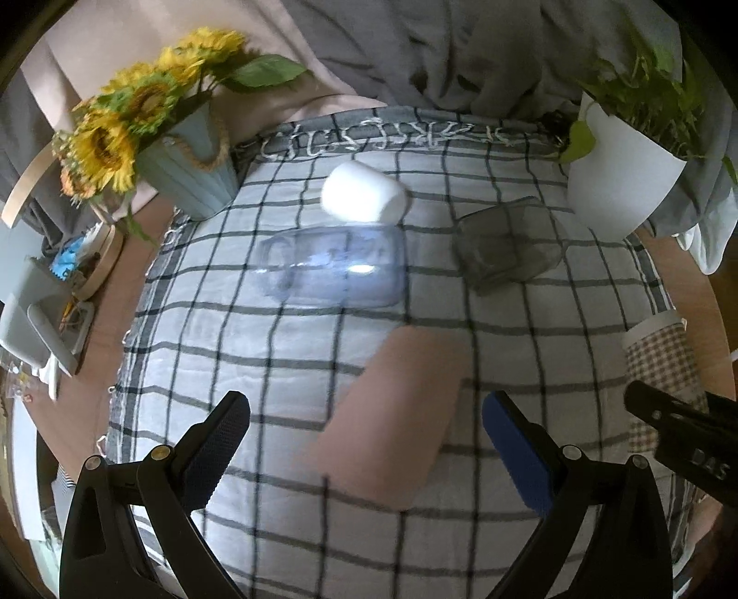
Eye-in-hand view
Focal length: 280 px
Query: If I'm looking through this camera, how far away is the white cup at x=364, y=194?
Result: around 24.6 centimeters
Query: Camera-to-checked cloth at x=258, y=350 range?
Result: around 25.2 centimeters
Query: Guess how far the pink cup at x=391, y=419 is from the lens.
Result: around 15.1 centimeters
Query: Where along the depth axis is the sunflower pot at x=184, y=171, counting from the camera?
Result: around 27.2 centimeters
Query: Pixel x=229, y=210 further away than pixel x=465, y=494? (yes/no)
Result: yes
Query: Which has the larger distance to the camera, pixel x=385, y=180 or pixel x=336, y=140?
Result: pixel x=336, y=140
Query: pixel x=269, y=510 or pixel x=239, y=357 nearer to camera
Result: pixel x=269, y=510
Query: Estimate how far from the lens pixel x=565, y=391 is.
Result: around 19.1 centimeters
